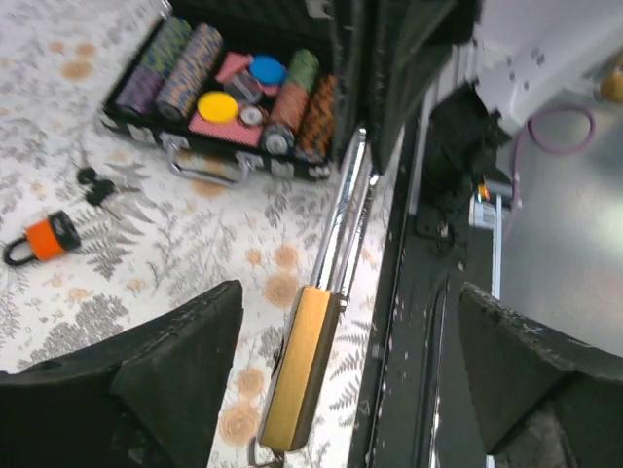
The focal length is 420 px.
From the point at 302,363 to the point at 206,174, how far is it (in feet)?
1.518

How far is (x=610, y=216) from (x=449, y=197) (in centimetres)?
25.3

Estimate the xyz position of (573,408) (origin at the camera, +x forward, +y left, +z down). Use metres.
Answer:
(0.065, -0.044, 0.029)

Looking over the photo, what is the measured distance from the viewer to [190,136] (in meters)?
0.532

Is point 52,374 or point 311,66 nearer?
point 52,374

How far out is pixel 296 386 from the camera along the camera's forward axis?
0.115 meters

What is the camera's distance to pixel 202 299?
4.94 inches

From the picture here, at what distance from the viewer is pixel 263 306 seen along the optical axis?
481 mm

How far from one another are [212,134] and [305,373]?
0.483 metres

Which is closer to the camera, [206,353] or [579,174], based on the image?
[206,353]

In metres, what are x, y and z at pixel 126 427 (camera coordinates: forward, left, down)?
(0.078, 0.033, 0.035)

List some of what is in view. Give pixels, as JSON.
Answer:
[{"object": "small metal ring", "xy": [264, 456]}]

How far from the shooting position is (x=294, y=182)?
22.00 inches

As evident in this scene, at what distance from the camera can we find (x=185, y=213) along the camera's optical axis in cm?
52.9

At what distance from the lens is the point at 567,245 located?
54.1 cm

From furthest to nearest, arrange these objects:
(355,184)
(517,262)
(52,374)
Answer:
(517,262)
(355,184)
(52,374)

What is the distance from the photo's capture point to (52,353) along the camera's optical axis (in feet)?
1.466

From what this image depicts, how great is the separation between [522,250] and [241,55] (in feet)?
1.603
